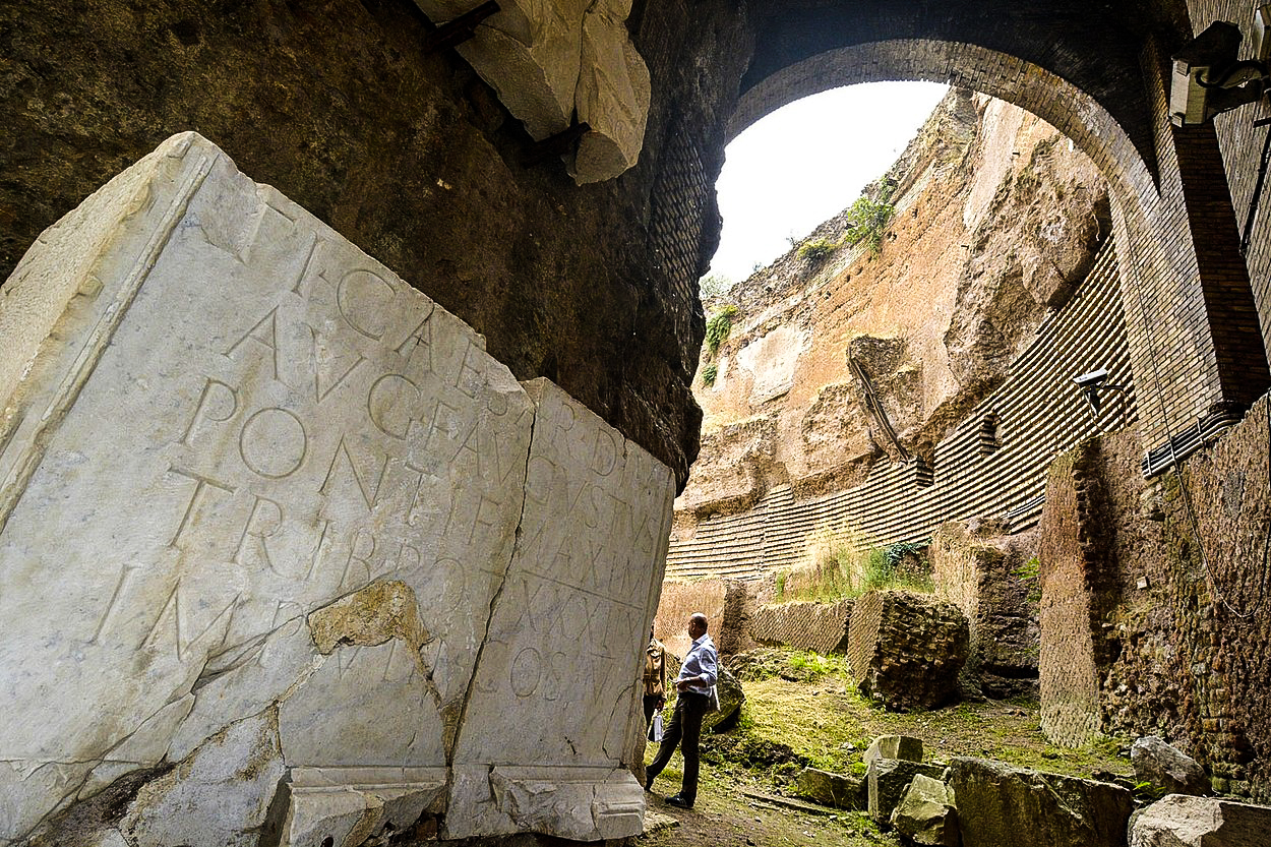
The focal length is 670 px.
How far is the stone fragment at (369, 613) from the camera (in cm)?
180.5
